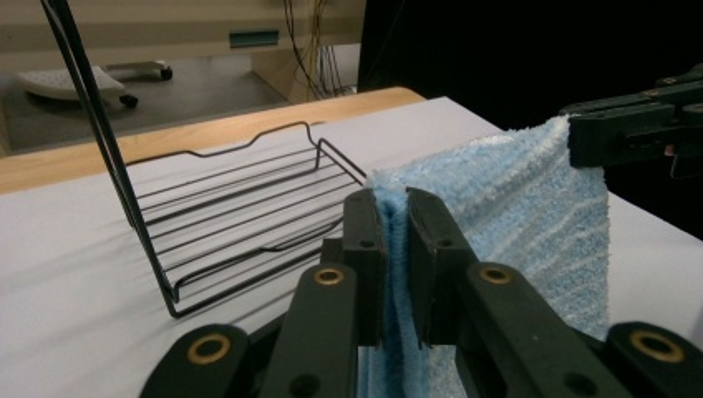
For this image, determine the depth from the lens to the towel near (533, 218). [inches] 5.9
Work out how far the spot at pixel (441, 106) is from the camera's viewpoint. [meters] 0.628
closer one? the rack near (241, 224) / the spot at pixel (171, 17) rack near (241, 224)
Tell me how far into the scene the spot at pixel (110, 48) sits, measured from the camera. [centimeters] 117.8
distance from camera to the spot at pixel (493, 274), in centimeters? 7.1
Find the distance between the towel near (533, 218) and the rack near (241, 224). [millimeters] 263
